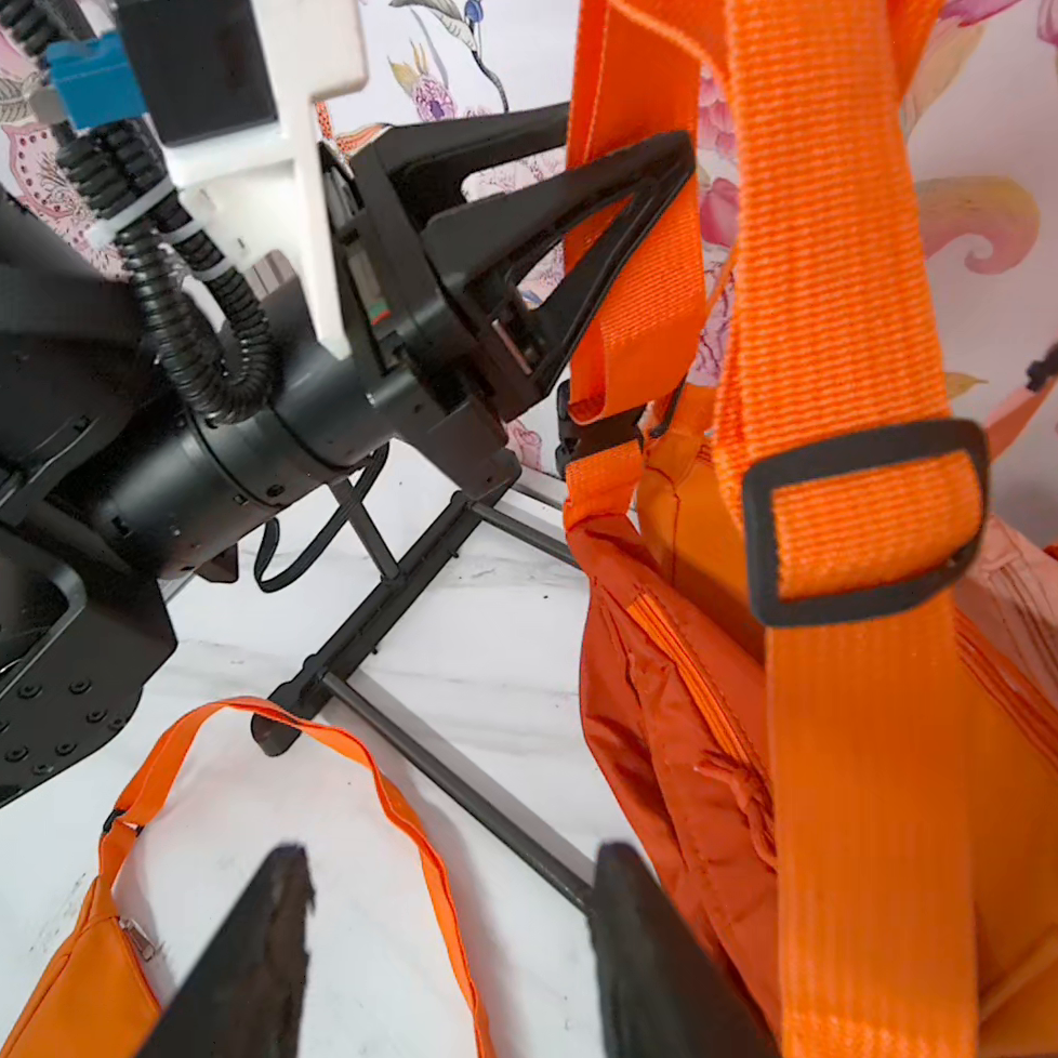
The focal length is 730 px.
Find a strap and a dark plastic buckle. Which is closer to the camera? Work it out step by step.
Strap: pixel (142, 802), depth ≈ 53.9 cm
Dark plastic buckle: pixel (921, 440), depth ≈ 11.9 cm
Depths: 11.9 < 53.9
Closer: dark plastic buckle
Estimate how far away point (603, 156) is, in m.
0.195
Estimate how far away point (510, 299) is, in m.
0.183
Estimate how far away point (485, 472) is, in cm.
20.9
